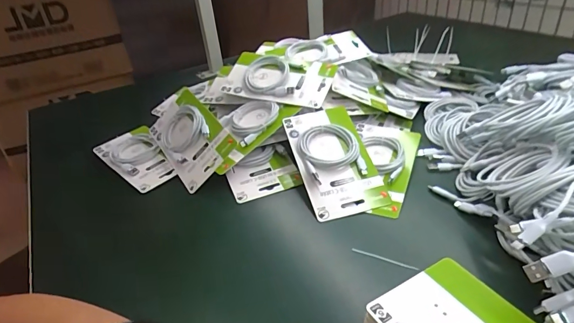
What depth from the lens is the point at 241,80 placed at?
0.632m

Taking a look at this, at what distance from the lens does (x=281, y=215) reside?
0.706 m

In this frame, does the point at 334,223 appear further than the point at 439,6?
No

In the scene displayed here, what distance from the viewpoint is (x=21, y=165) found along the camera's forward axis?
4.749 feet

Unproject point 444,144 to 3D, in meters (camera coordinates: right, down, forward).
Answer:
(0.233, -0.025, 0.547)

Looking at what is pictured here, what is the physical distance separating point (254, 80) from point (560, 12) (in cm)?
136.6

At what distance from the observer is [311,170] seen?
504mm

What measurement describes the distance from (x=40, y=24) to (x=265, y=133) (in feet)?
3.702

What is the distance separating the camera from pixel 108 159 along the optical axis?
613 mm

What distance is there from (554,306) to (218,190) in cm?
40.2

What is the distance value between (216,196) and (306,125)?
0.173 meters

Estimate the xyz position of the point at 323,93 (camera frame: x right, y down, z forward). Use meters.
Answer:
(0.059, -0.108, 0.590)

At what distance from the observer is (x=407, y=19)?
47.11 inches

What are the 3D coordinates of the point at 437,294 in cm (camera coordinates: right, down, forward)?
(12.7, 11.2, 31.3)

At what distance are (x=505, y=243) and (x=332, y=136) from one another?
25.3 cm

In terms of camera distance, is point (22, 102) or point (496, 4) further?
point (496, 4)

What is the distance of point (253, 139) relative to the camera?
1.801 ft

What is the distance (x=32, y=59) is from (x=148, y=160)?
1.018 meters

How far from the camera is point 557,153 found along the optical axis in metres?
0.372

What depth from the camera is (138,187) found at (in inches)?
21.80

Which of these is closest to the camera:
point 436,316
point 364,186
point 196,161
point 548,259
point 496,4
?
point 548,259

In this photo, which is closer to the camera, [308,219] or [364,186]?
[364,186]

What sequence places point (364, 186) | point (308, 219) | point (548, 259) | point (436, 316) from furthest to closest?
point (308, 219) → point (364, 186) → point (436, 316) → point (548, 259)
